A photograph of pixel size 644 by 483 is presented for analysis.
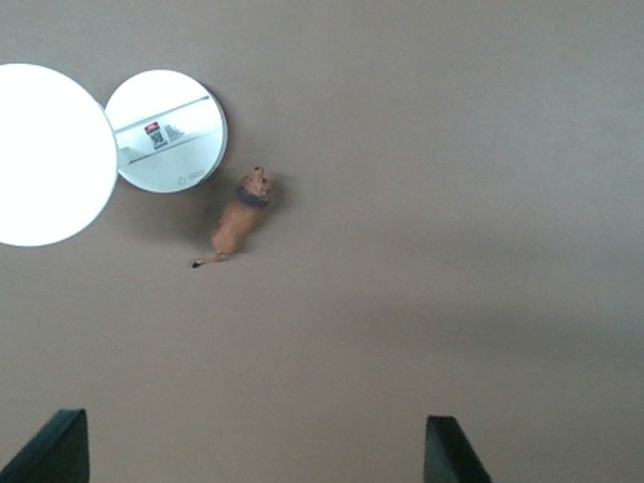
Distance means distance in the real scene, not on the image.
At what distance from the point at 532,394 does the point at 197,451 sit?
1.226 feet

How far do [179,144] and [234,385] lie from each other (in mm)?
265

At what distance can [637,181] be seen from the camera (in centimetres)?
60.9

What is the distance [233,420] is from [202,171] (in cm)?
27.6

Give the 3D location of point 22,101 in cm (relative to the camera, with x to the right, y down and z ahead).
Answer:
(-19.1, -8.9, 35.4)

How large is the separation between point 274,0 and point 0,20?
0.276 metres

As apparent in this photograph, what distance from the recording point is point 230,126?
58.1 cm

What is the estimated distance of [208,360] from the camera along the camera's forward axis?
2.027 ft

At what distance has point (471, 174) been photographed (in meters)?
0.600

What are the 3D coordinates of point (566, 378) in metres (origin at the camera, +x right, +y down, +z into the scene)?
(0.266, 0.149, 0.640)

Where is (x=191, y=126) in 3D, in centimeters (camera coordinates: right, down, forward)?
(-12.8, -11.2, 55.4)

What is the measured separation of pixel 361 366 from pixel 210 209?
0.234 metres

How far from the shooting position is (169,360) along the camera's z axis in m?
0.616

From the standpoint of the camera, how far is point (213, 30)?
56.5 cm

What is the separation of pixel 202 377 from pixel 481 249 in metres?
0.329

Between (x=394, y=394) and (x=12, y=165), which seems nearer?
(x=12, y=165)

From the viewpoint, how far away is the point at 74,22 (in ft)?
1.826

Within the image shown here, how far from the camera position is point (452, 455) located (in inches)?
5.09

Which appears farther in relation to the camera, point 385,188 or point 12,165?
point 385,188

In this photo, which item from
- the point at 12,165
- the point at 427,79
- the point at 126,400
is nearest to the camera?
the point at 12,165

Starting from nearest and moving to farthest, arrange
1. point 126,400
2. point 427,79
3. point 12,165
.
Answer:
point 12,165, point 427,79, point 126,400

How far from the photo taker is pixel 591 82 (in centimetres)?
59.1

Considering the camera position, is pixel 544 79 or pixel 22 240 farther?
pixel 544 79
